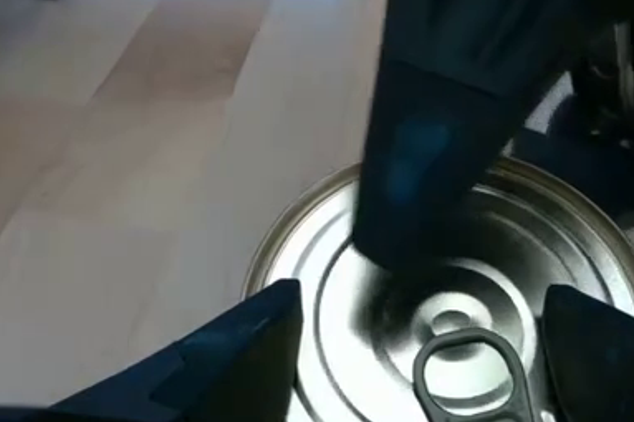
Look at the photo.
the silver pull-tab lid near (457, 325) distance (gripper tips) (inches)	0.4
